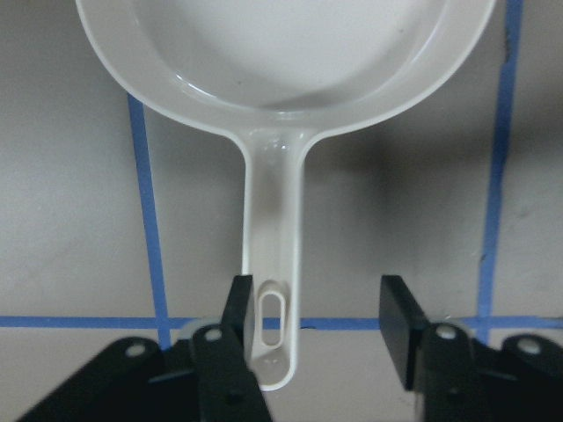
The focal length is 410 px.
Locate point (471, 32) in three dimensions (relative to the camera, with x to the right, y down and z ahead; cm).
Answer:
(9.8, -9.4, 21.5)

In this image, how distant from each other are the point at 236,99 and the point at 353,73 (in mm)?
75

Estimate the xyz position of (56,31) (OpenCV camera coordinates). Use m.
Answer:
(-0.160, -0.125, 0.283)

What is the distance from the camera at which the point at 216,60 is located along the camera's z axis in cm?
25.5

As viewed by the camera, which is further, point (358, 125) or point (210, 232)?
point (210, 232)

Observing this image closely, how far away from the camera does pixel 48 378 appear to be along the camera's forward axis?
345mm

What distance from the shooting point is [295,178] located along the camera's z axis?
22.5 centimetres

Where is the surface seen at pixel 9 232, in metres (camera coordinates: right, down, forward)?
(-0.218, 0.018, 0.320)

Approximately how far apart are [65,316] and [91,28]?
0.232 m

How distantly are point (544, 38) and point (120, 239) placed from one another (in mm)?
333

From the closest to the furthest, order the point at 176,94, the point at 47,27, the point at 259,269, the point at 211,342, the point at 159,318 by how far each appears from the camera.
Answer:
the point at 211,342 < the point at 259,269 < the point at 176,94 < the point at 47,27 < the point at 159,318

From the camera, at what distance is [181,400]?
0.100m

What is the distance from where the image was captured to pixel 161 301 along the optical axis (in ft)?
1.061

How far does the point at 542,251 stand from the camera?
11.63 inches

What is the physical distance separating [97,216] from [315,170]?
0.171 meters

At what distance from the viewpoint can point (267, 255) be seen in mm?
222

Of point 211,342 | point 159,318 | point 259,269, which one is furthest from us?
point 159,318

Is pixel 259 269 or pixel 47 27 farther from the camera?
pixel 47 27

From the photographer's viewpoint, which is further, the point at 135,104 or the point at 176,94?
the point at 135,104

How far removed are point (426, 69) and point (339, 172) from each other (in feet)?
0.289

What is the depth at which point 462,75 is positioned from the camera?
0.274 m

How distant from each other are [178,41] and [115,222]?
0.477 feet

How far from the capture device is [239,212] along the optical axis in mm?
298
